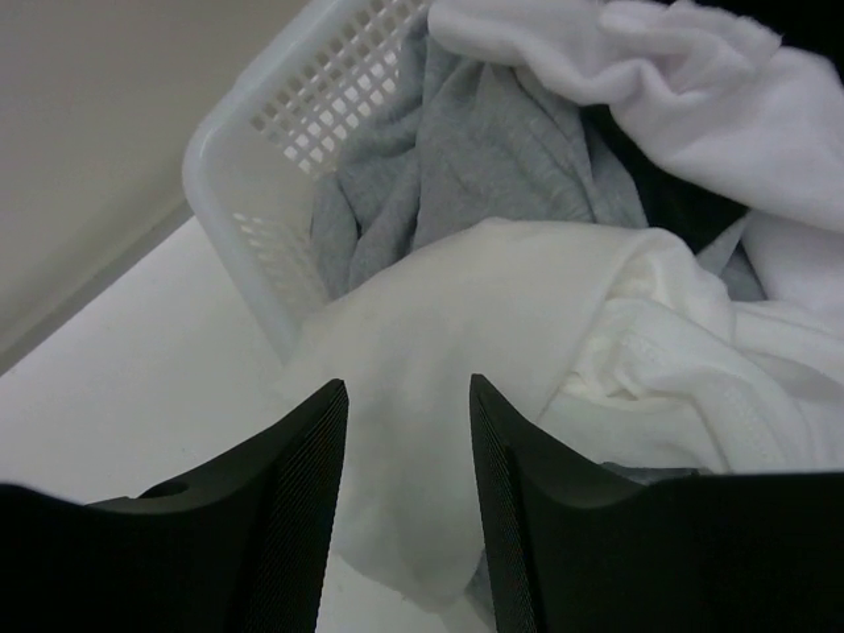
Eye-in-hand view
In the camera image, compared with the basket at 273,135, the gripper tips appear lower.
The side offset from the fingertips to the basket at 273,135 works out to 0.080 metres to the left.
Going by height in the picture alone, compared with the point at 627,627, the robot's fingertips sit higher.
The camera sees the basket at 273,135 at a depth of 0.297 metres.
